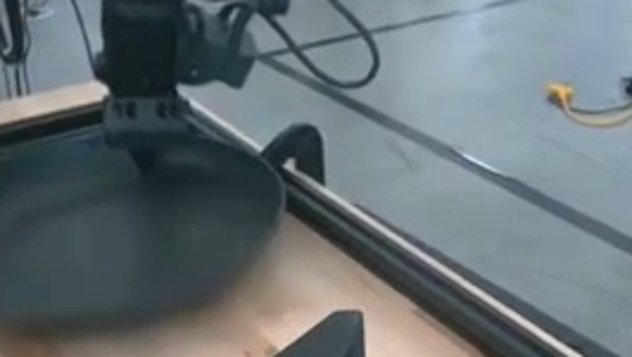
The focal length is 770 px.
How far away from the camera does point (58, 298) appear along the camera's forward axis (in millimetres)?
506

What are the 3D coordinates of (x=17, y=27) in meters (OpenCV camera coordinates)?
(-0.515, -0.264, 1.450)

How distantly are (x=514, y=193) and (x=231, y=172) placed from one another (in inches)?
77.06

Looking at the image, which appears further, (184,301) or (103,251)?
(103,251)

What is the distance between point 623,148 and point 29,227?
8.173 feet

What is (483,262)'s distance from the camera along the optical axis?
211.0cm

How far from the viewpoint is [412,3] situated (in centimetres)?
434.7

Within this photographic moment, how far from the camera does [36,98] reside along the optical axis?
82.1cm

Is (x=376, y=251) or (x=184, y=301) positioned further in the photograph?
(x=376, y=251)

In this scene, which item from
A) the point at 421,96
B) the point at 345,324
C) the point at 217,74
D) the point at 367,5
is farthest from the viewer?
the point at 367,5

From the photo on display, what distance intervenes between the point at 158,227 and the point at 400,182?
2.00 metres

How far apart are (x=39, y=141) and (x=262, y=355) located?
35.4 cm

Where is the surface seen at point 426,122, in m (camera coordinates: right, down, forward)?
(0.433, -0.215, 2.960)

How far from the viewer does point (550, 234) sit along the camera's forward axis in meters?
2.22

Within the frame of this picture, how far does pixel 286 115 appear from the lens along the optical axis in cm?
302.1

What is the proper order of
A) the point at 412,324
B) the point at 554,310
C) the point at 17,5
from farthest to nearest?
1. the point at 554,310
2. the point at 17,5
3. the point at 412,324

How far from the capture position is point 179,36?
23.76 inches

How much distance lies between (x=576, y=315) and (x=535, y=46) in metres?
2.08

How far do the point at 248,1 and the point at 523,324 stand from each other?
0.31 m

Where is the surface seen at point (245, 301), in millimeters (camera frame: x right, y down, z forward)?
(-44, 81, 519)

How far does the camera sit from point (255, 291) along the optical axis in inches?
20.75

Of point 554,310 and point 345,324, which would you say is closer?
point 345,324

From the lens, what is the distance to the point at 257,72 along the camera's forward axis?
346.2 cm
